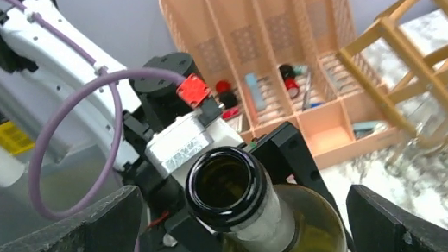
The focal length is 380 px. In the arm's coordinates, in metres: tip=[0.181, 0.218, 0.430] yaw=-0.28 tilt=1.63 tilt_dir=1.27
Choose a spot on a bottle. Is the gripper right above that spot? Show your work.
Bottle: at (276, 220)
Where the gripper would land: (246, 192)
Gap right in the image ≈ 0.008 m
Gap up in the image ≈ -0.002 m
Image right, in the arm's axes = (cos(yaw), sin(yaw)) = (cos(-0.28), sin(-0.28)) = (0.961, -0.276)
Image up, in the arm's axes = (-sin(yaw), cos(yaw)) = (0.276, 0.961)
Move = gap right · image right + gap up · image up = 0.008 · (0.961, -0.276) + (-0.002) · (0.276, 0.961) = (0.007, -0.004) m
New position = tip + move = (0.181, 0.218) + (0.007, -0.004) = (0.188, 0.214) m
Distance to move = √(0.007² + (-0.004)²) = 0.008 m
Lined up (within 0.02 m)? 0.008 < 0.02, so yes
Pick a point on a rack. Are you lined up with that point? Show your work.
Rack: at (428, 79)
Where the gripper would land: (246, 192)
Gap right in the image ≈ 0.190 m
Gap up in the image ≈ 0.329 m
Image right, in the arm's axes = (cos(yaw), sin(yaw)) = (cos(-0.28), sin(-0.28)) = (0.961, -0.276)
Image up, in the arm's axes = (-sin(yaw), cos(yaw)) = (0.276, 0.961)
Move = gap right · image right + gap up · image up = 0.190 · (0.961, -0.276) + 0.329 · (0.276, 0.961) = (0.273, 0.264) m
New position = tip + move = (0.181, 0.218) + (0.273, 0.264) = (0.454, 0.482) m
Distance to move = √(0.273² + 0.264²) = 0.380 m
Lined up (within 0.02 m)? 0.380 ≥ 0.02, so no
